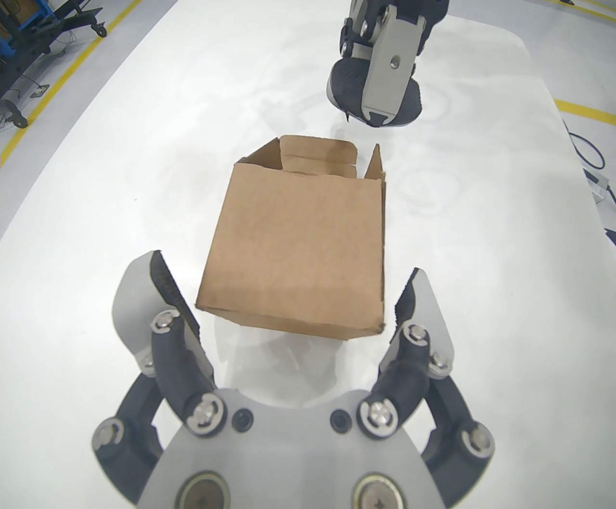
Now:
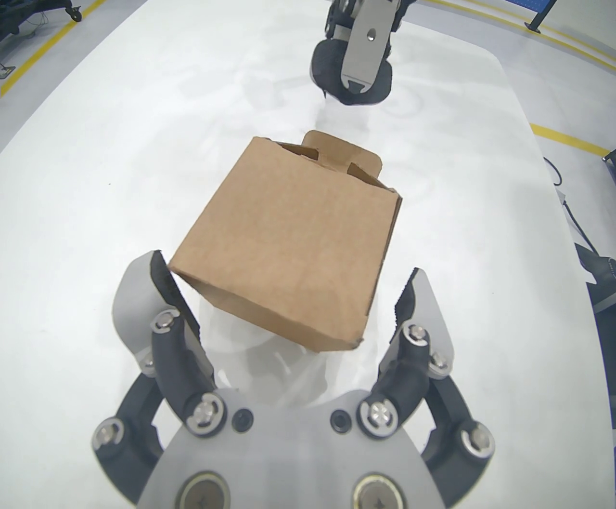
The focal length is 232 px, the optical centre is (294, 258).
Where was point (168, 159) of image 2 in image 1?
[184, 172]
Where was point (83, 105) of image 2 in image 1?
[109, 126]
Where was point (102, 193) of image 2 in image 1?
[128, 206]
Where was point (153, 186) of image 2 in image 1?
[171, 197]
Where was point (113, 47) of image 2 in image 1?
[132, 68]
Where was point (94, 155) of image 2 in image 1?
[120, 172]
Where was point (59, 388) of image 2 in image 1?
[95, 377]
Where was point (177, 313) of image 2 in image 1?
on the gripper
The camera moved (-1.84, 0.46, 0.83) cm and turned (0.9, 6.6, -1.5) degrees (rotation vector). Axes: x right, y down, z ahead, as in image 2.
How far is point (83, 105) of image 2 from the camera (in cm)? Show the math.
Same point in image 1: (109, 126)
Lens distortion: too large to triangulate
Estimated depth ≈ 22.3 cm
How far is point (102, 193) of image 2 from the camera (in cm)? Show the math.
Same point in image 1: (128, 206)
Lens distortion: too large to triangulate
Estimated depth ≈ 18.7 cm
